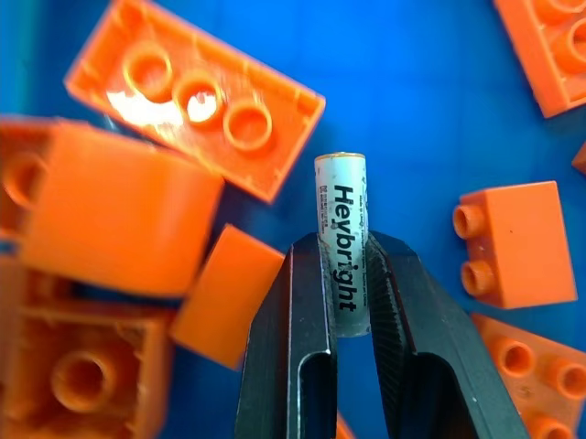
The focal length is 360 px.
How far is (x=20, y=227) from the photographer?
84mm

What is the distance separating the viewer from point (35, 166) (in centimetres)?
8.3

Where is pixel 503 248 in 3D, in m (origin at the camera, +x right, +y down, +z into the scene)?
(0.060, 0.008, 0.099)

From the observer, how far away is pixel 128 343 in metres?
0.09

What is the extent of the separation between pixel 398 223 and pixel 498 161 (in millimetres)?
39

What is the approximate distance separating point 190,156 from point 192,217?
0.79 inches

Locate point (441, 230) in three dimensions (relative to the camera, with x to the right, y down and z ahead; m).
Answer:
(0.049, 0.004, 0.114)

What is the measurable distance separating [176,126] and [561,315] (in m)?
0.13

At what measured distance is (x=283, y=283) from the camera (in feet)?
0.24

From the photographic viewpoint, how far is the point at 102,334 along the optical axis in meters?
0.09

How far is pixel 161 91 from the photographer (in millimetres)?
92

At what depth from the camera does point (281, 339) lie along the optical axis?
0.06 m

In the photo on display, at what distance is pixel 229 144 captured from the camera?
0.09 metres

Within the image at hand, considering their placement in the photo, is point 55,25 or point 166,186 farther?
point 55,25

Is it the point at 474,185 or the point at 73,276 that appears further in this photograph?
the point at 474,185

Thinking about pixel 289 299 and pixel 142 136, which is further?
pixel 142 136

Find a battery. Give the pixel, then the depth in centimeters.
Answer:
(341, 230), 9.2 centimeters

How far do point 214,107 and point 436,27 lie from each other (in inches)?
3.09
